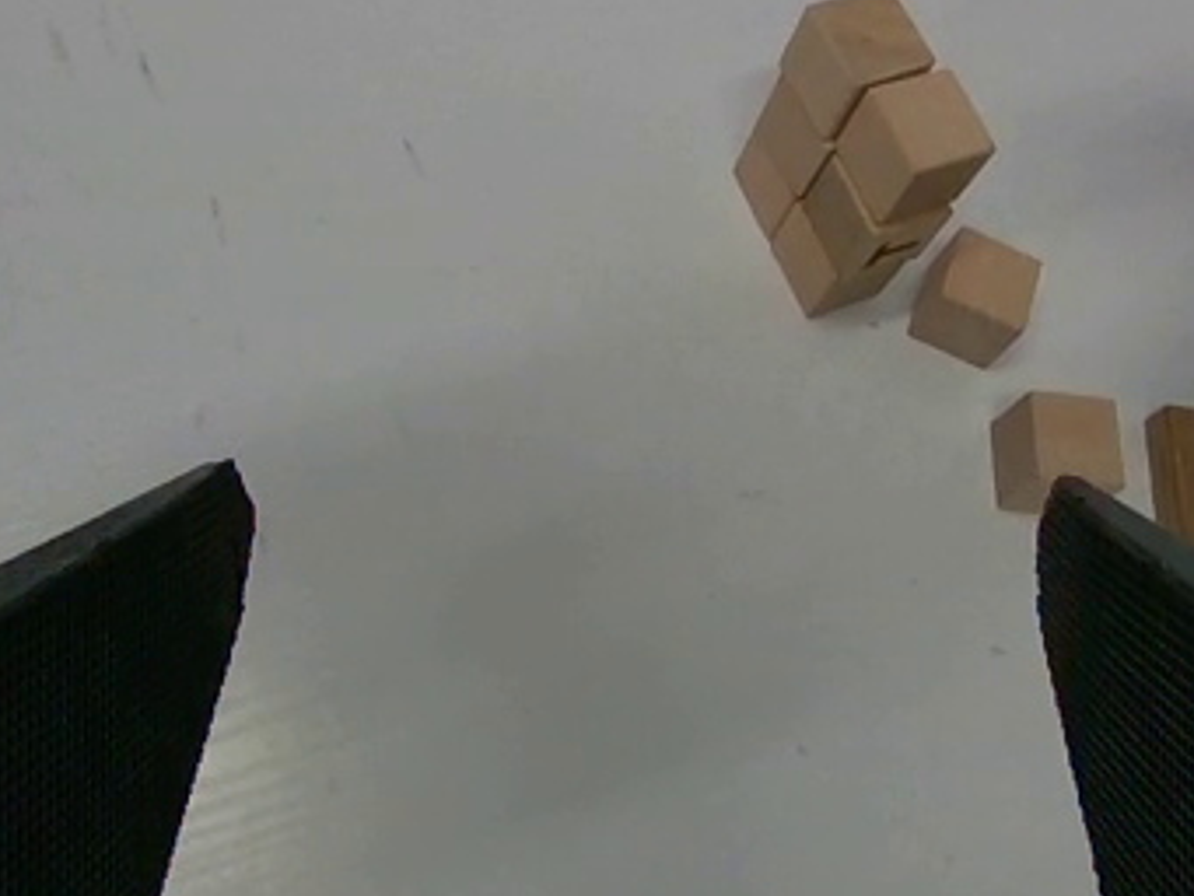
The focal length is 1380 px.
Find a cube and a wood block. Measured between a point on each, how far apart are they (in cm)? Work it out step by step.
Cube: at (1055, 435), depth ≈ 42.7 cm
Wood block: at (978, 295), depth ≈ 44.1 cm
Difference in the image plane ≈ 4.9 cm
Depth difference = 44.1 − 42.7 = 1.4 cm
Total distance = √(difference in the image plane² + depth difference²) = √(4.9² + 1.4²) = 5.1 cm
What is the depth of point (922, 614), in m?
0.422
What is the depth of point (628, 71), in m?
0.481
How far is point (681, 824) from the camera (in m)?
0.378
